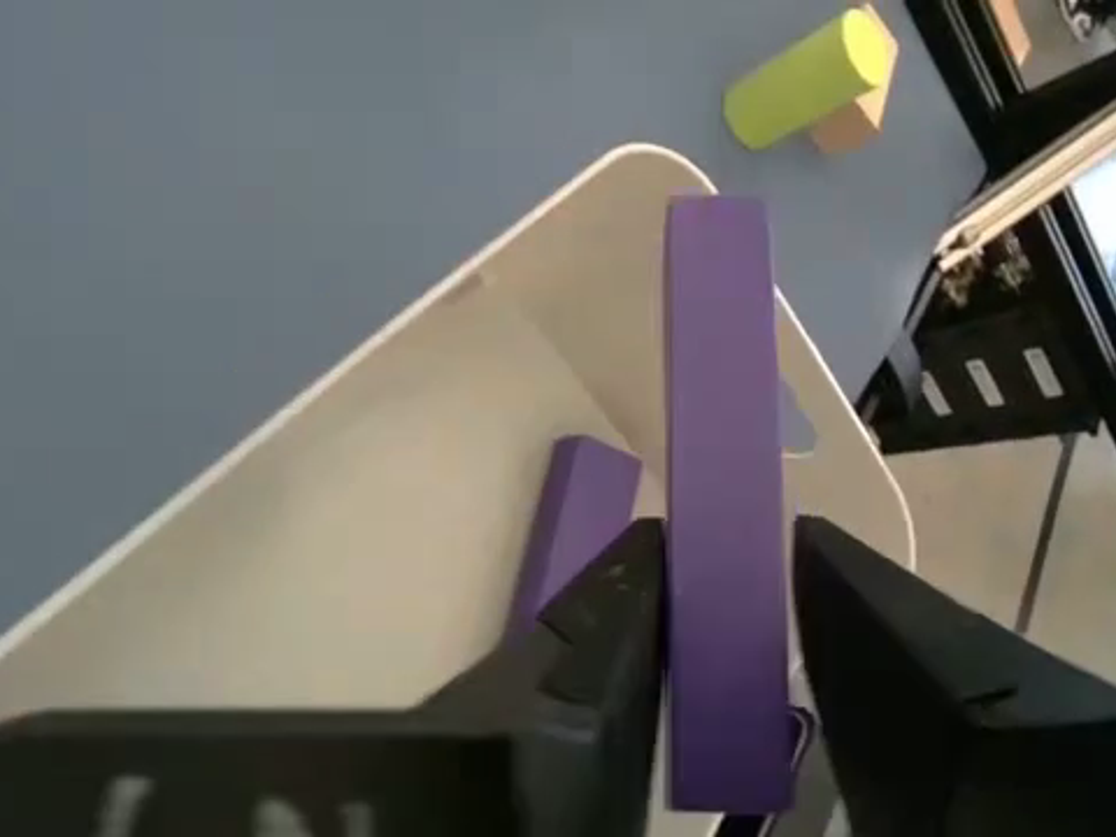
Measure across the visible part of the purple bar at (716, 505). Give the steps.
Actual size ≈ 1.4 cm
Opposite edges: (667, 507), (781, 503)
Apparent size = √((781 − 667)² + (507 − 503)²) = 114 px
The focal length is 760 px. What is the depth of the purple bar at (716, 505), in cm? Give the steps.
Distance = focal length × actual size / apparent size = 760 × 1.4 / 114 = 9.3 cm
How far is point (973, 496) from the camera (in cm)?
174.0
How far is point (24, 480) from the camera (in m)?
0.141
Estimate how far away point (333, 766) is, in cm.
3.6
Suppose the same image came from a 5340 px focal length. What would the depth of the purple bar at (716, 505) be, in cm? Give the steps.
Distance = focal length × actual size / apparent size = 5340 × 1.4 / 114 = 65.6 cm
